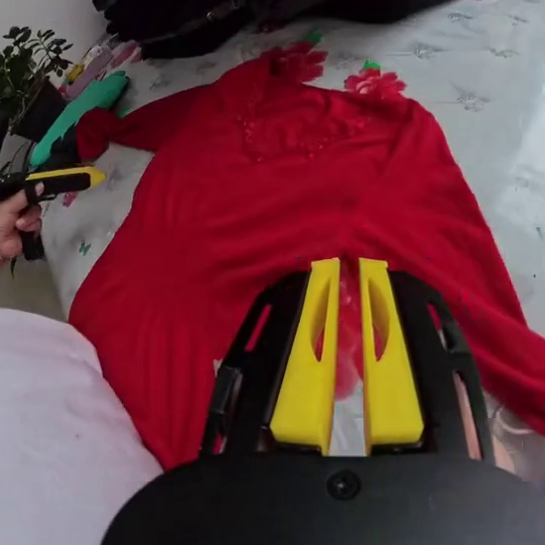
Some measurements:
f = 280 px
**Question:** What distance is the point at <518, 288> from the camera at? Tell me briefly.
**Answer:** Somewhere near 18.0 cm.

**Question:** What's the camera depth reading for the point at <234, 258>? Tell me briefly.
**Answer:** Around 29.9 cm.

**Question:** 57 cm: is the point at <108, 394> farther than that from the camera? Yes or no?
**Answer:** No

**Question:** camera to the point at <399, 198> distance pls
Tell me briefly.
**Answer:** Estimated at 24.1 cm.

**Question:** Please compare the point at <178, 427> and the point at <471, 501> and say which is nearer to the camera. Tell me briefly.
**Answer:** The closer one is the point at <471, 501>.

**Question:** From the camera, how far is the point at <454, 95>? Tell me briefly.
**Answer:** Maybe 24.4 cm.

